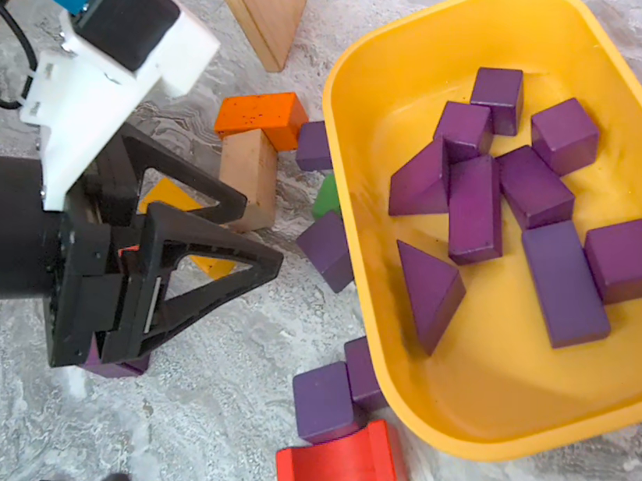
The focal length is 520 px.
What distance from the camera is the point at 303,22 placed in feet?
1.50

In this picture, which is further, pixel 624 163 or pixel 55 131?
pixel 624 163

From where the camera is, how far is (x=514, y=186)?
29.9 cm

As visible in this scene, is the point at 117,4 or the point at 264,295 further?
the point at 264,295

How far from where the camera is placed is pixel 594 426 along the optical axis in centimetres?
19.2

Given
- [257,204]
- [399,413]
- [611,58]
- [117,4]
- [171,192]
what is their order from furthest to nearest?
1. [171,192]
2. [257,204]
3. [611,58]
4. [399,413]
5. [117,4]

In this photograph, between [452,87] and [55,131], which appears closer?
[55,131]

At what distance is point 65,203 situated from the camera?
8.81 inches

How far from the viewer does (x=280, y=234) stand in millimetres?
367

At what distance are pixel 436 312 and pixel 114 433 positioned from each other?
0.686ft

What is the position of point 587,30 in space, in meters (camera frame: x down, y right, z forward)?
(-0.111, 0.152, 0.275)

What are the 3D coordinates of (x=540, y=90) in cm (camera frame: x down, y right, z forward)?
(-9.6, 15.1, 33.7)

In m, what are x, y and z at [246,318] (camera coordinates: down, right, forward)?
(0.045, -0.044, 0.346)

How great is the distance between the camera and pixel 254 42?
1.360ft

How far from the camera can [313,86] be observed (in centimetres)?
41.8

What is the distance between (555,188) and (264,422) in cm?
20.7

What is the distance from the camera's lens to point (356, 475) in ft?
0.88

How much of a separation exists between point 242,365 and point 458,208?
0.517 ft

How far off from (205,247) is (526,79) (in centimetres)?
24.3

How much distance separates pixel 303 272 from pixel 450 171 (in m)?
0.11

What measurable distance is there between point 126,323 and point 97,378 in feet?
0.49

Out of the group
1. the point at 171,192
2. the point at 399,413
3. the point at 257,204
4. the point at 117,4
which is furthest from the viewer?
the point at 171,192

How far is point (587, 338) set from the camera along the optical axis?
256mm
